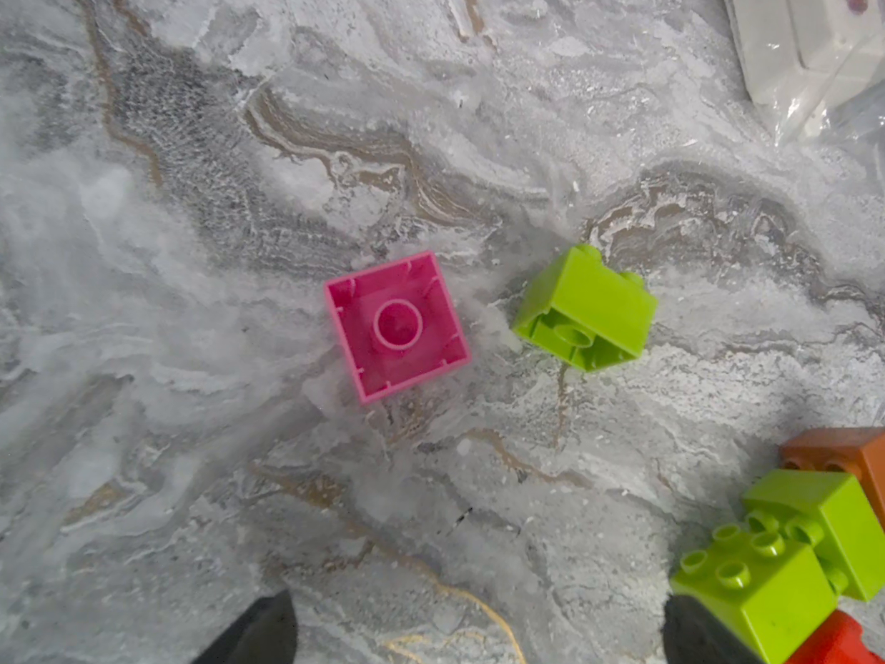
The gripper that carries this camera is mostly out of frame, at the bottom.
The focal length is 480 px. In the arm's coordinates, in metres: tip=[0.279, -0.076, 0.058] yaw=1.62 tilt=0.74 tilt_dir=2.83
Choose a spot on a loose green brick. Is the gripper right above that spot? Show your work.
Loose green brick: pixel (585, 307)
Going straight down, the gripper lands at: (426, 573)
Offset right in the image ≈ 0.038 m
Offset up in the image ≈ 0.071 m
Image right, in the arm's axes = (cos(yaw), sin(yaw)) = (cos(1.62), sin(1.62)) = (-0.049, 0.999)
Image up, in the arm's axes = (-sin(yaw), cos(yaw)) = (-0.999, -0.049)
Move = offset right × image right + offset up × image up = 0.038 × (-0.049, 0.999) + 0.071 × (-0.999, -0.049) = (-0.073, 0.034) m
New position = tip + move = (0.279, -0.076) + (-0.073, 0.034) = (0.206, -0.042) m
Distance to move = √((-0.073)² + 0.034²) = 0.081 m
Lined up (within 0.02 m)? 0.081 ≥ 0.02, so no
